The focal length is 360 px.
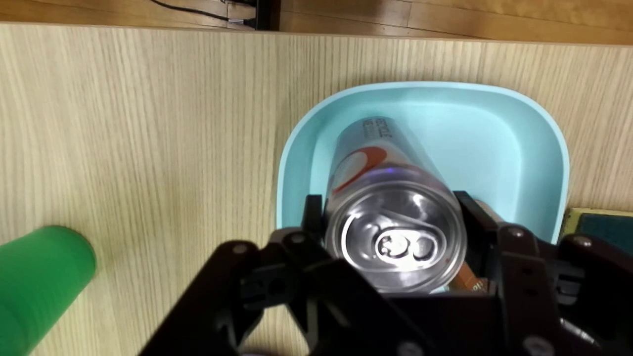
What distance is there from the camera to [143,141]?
0.851 feet

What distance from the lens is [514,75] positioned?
0.783 ft

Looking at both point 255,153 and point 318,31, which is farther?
point 318,31

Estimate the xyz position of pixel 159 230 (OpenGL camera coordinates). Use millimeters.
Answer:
(-125, -44, -281)

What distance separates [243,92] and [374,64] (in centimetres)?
9.0

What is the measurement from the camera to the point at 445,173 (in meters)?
0.26

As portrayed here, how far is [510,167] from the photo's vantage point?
256mm

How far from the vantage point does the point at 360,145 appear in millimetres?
181

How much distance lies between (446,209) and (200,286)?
9.0 centimetres

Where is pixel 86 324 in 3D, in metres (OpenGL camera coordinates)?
(-0.201, -0.130, -0.311)

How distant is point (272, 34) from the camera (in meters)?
0.23

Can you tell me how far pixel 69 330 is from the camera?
314 millimetres

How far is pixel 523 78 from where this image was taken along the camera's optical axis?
9.41 inches

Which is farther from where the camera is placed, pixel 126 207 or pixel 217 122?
pixel 126 207

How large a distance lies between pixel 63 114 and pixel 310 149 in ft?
0.58

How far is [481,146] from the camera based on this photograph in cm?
25.2

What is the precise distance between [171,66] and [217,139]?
0.06 meters

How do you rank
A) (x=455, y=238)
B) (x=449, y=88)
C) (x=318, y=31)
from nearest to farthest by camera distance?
(x=455, y=238)
(x=449, y=88)
(x=318, y=31)

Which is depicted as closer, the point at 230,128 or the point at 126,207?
the point at 230,128

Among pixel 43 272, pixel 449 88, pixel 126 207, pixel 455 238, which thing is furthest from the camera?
pixel 126 207

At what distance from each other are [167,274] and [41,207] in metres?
0.11

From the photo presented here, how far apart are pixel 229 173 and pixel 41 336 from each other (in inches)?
6.13

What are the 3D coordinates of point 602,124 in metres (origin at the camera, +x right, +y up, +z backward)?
(0.193, 0.034, -0.247)
